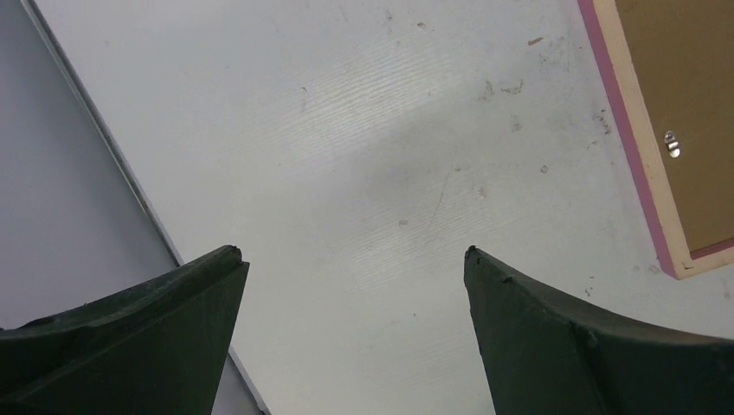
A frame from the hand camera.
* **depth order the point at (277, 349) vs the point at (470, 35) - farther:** point at (277, 349)
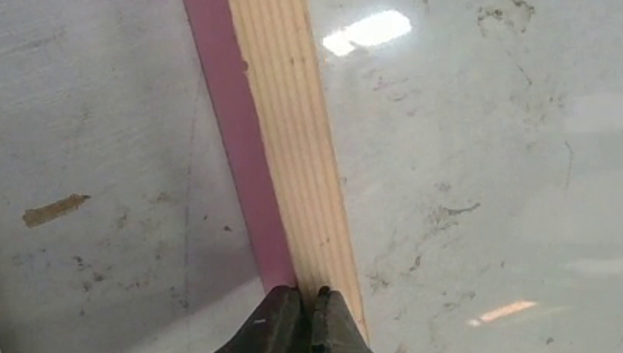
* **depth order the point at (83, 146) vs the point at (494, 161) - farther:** point at (494, 161)
